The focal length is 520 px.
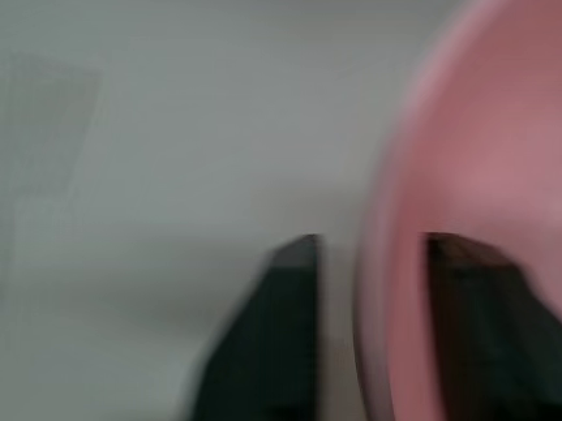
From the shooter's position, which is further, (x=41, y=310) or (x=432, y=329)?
(x=41, y=310)

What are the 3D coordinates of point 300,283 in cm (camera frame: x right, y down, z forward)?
(0.3, 1.1, 7.7)

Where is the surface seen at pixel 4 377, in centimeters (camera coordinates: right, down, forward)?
(-5.4, 3.3, 10.7)

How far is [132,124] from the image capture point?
0.129 m

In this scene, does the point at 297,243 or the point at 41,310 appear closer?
the point at 297,243

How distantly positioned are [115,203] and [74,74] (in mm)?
35

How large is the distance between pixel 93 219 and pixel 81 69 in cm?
3.9

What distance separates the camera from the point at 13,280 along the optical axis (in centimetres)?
11.4

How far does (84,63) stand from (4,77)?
0.059 ft

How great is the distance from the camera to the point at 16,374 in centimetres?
10.7

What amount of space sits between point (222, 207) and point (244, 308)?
0.052 meters

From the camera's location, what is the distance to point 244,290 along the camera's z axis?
0.372 feet

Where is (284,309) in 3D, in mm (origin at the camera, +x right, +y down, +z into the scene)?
(1, 14, 73)

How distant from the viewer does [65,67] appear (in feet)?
0.427

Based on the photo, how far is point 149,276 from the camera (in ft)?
0.383

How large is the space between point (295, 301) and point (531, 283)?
35 millimetres

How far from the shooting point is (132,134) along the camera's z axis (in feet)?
0.422

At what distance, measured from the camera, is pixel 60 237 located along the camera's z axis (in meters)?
0.118

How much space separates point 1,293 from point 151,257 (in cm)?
3.1

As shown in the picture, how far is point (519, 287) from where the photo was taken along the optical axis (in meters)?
0.072
